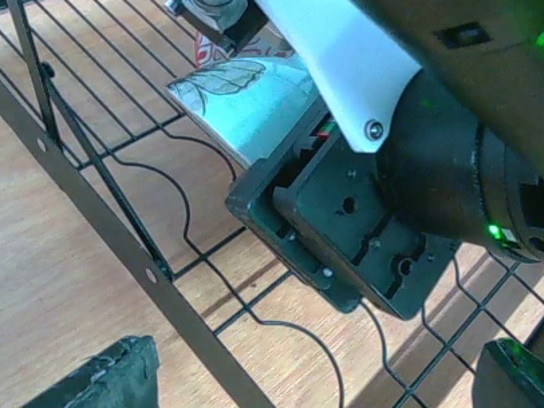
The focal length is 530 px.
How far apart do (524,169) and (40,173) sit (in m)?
0.299

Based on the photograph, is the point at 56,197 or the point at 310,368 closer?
the point at 310,368

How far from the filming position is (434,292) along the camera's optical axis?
0.329m

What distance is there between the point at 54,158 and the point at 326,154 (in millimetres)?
196

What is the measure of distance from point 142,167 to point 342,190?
8.60 inches

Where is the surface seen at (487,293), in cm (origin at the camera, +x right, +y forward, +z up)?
(14.0, 33.3, -5.8)

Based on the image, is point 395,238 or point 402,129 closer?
point 402,129

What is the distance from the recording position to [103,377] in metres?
0.076

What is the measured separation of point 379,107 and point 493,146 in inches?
1.50

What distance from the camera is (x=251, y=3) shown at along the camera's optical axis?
5.49 inches

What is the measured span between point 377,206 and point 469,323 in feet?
0.644

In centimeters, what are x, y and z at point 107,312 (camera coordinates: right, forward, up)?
(-8.9, 29.5, -5.9)

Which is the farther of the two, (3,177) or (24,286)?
(3,177)

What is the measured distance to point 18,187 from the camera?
32.8cm

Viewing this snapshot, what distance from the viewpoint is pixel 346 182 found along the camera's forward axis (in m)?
0.154

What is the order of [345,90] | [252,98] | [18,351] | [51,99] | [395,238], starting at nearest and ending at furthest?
[345,90], [395,238], [252,98], [51,99], [18,351]

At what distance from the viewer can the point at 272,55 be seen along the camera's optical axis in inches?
8.78

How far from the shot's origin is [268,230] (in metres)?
0.167

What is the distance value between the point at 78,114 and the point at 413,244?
0.270 m

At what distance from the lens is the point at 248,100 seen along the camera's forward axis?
0.690ft

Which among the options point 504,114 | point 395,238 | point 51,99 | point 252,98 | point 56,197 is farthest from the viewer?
point 56,197

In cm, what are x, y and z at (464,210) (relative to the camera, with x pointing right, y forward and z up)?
(5.0, 13.3, -0.2)

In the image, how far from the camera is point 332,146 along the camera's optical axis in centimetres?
15.0
